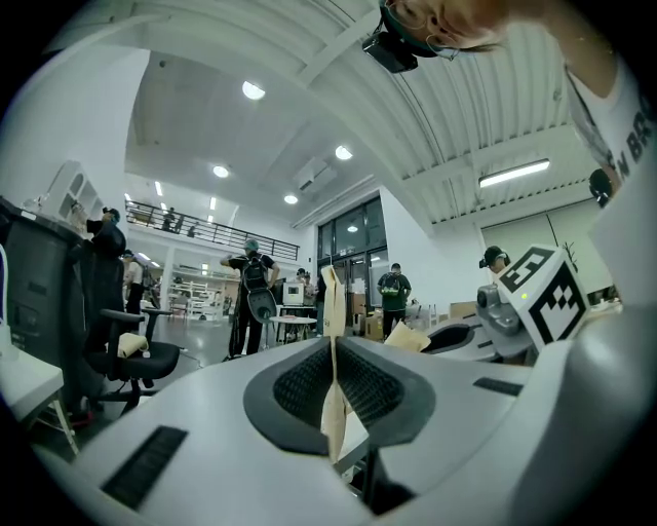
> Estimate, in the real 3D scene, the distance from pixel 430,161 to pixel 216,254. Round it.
21 feet
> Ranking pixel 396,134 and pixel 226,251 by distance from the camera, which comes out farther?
pixel 226,251
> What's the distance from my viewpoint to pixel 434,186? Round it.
7 feet
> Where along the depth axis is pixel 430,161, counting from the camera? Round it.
5 feet
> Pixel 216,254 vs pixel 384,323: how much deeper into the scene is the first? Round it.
6 feet
